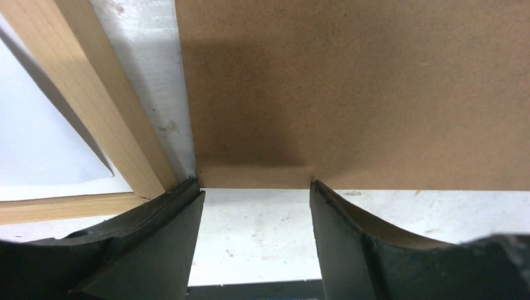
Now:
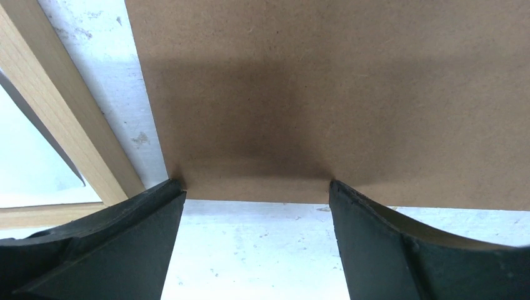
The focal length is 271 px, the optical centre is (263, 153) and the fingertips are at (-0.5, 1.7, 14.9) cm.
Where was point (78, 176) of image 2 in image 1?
[107, 166]
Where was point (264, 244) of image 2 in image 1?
[284, 226]
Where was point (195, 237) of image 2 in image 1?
[216, 222]
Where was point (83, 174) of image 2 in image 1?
[115, 165]
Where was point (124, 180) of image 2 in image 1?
[159, 170]
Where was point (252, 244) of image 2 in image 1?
[273, 227]
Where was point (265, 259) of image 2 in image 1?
[283, 239]
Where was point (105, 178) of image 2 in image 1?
[140, 169]
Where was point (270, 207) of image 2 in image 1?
[293, 192]
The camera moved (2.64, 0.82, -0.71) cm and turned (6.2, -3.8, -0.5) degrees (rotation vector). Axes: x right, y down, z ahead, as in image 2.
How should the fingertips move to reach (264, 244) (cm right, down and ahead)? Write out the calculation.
In image 1: (284, 226)
Lens distortion: small
Without the rotation = (284, 226) rotated by (-6.2, 3.8, 0.5) degrees = (303, 259)
Shift in x = 303 - 264 = 39 px
Pixels from centre = 303 - 263 = 40 px
Depth = (focal length * move right - pixels from centre * move ahead) / shift = (271 * 2.64 - 40 * (-0.71)) / 39 = (715.44 - (-28.4)) / 39 = 743.84 / 39 = 19.1 cm
Right of the camera = (x - centre x) * depth / focal length = (264 - 263) * 19.1 / 271 = 0.1 cm
Down from the camera = (y - centre y) * depth / focal length = (244 - 153) * 19.1 / 271 = 6.4 cm
Offset = (right, down, depth) - fingertips = (0.1, 6.4, 19.1) - (-0.5, 1.7, 14.9) = (0.6, 4.7, 4.2) cm
Between the fingers? no
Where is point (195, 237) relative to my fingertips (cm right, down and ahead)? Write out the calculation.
In image 1: (216, 222)
Lens distortion: small
Without the rotation = (216, 222) rotated by (-6.2, 3.8, 0.5) degrees = (232, 253)
Shift in x = 232 - 195 = 37 px
Pixels from centre = 232 - 263 = -31 px
Depth = (focal length * move right - pixels from centre * move ahead) / shift = (271 * 2.64 - (-31) * (-0.71)) / 37 = (715.44 - 22.01) / 37 = 693.43 / 37 = 18.7 cm
Right of the camera = (x - centre x) * depth / focal length = (195 - 263) * 18.7 / 271 = -4.7 cm
Down from the camera = (y - centre y) * depth / focal length = (237 - 153) * 18.7 / 271 = 5.8 cm
Offset = (right, down, depth) - fingertips = (-4.7, 5.8, 18.7) - (-0.5, 1.7, 14.9) = (-4.2, 4.1, 3.8) cm
Between the fingers? no
